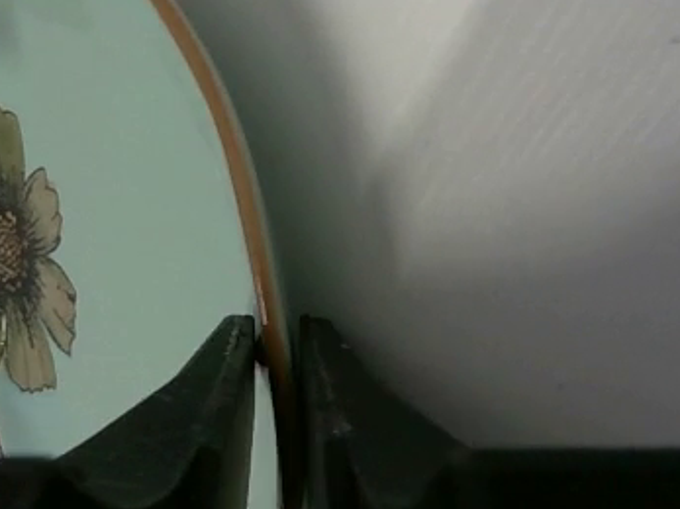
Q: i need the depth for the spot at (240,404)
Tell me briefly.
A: Looks like 10.7 cm.
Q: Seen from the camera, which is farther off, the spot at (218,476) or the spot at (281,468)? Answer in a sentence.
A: The spot at (281,468) is further away.
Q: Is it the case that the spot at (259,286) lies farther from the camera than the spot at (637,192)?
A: Yes
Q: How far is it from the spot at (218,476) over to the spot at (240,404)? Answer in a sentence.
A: It comes to 2.6 cm.
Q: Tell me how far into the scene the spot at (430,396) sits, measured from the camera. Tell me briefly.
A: 13.4 cm from the camera.
